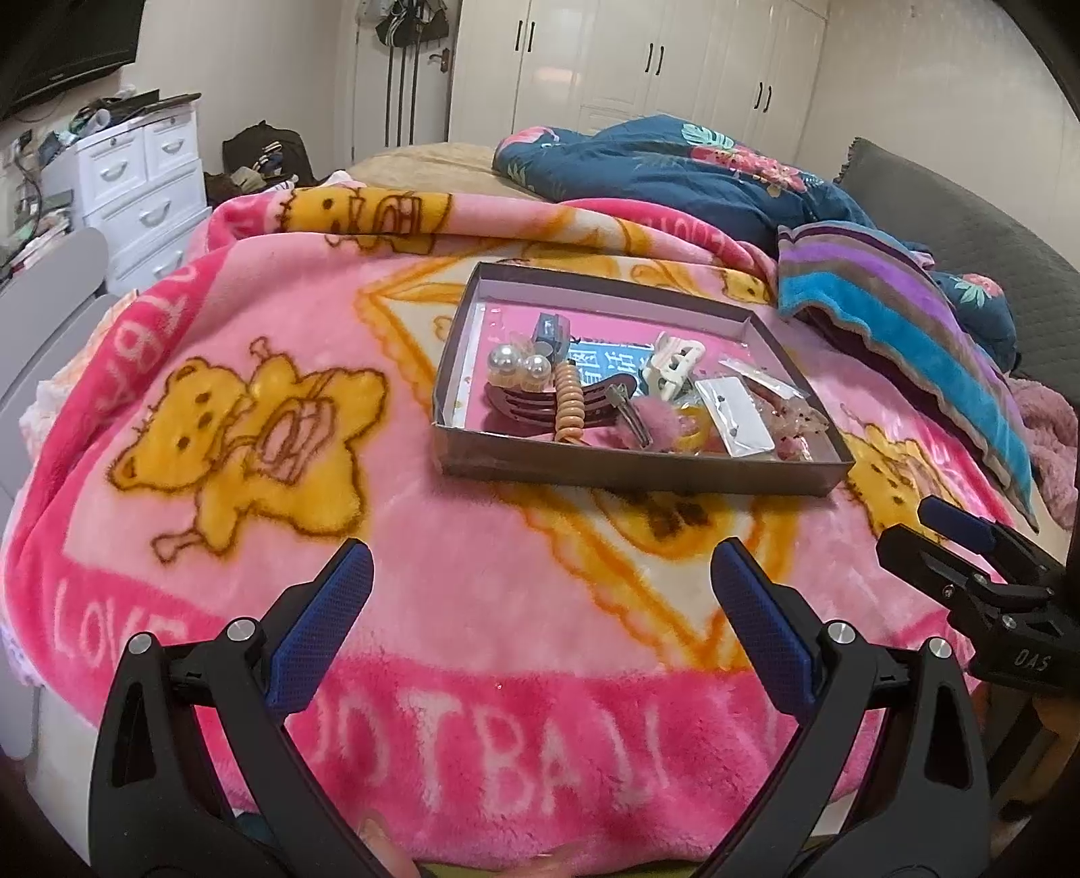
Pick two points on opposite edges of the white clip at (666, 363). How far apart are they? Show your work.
True size ~ 3.3 cm
Endpoints: (651, 356), (689, 375)
Size in pixels = sqrt((689 - 651)**2 + (375 - 356)**2) = 42 px
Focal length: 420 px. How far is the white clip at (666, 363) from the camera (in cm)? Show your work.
Distance from the camera = focal length * true size / size in pixels = 420 * 3.3 / 42 = 33.0 cm
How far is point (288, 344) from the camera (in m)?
0.304
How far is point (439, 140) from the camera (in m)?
2.495
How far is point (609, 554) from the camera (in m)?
0.219
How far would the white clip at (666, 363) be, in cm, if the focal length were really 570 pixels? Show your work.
Distance from the camera = focal length * true size / size in pixels = 570 * 3.3 / 42 = 44.8 cm
